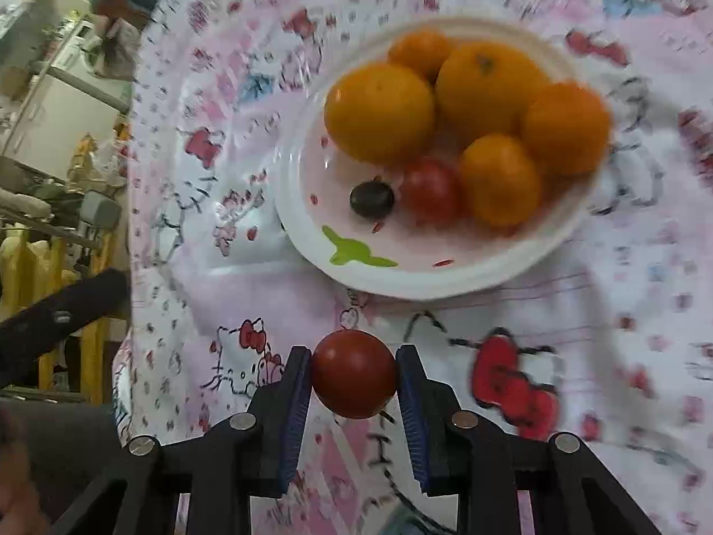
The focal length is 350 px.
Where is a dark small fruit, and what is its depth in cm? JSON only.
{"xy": [372, 199], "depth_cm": 19.0}
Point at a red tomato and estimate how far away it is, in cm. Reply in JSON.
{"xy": [430, 186], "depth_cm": 16.5}
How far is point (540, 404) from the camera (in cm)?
12.9
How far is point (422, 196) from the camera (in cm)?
16.7
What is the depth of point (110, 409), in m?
0.29
